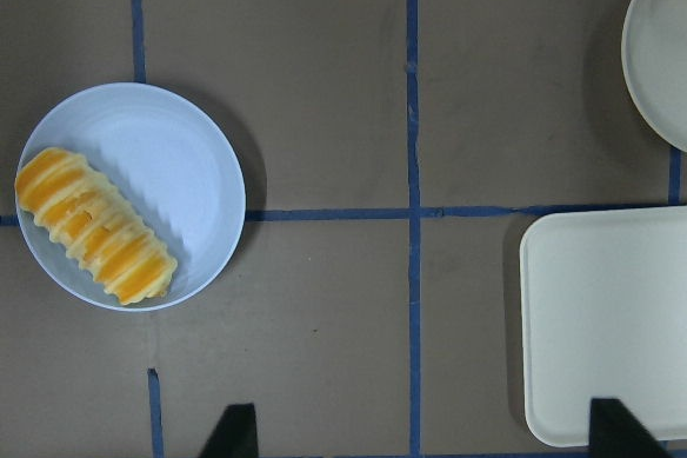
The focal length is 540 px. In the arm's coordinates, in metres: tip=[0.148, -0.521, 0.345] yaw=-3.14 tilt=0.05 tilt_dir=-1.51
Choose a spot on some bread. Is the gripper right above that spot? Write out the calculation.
Bread: pixel (72, 198)
Where the gripper would land: (394, 260)
Gap right in the picture ≈ -0.270 m
Gap up in the picture ≈ 0.062 m
Picture right, in the arm's axes = (cos(yaw), sin(yaw)) = (cos(-3.14), sin(-3.14)) = (-1.000, -0.002)
Picture up, in the arm's axes = (-sin(yaw), cos(yaw)) = (0.002, -1.000)
Move = gap right * picture right + gap up * picture up = -0.270 * (-1.000, -0.002) + 0.062 * (0.002, -1.000) = (0.270, -0.061) m
Target = tip + move = (0.148, -0.521) + (0.270, -0.061) = (0.418, -0.582) m
Distance to move = sqrt(0.270^2 + (-0.061)^2) = 0.277 m
Lined up (within 0.02 m)? 0.277 >= 0.02, so no
